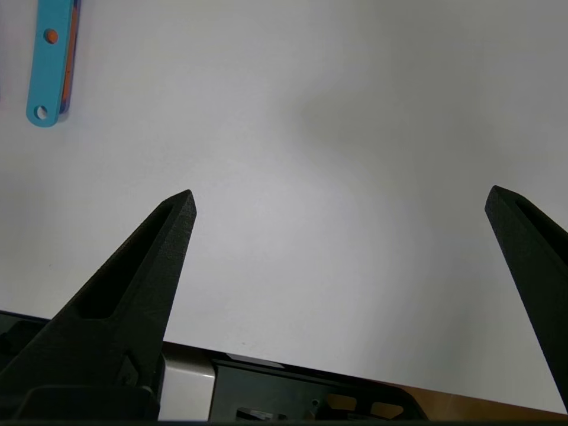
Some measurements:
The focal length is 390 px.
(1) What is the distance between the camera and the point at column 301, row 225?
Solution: Depth: 0.286 m.
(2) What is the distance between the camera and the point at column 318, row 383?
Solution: Depth: 0.396 m.
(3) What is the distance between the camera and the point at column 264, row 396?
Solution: Depth: 0.400 m.
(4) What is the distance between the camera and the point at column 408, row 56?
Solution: Depth: 0.258 m.
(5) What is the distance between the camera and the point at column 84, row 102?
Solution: Depth: 0.280 m.
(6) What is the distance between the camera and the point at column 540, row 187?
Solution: Depth: 0.267 m.
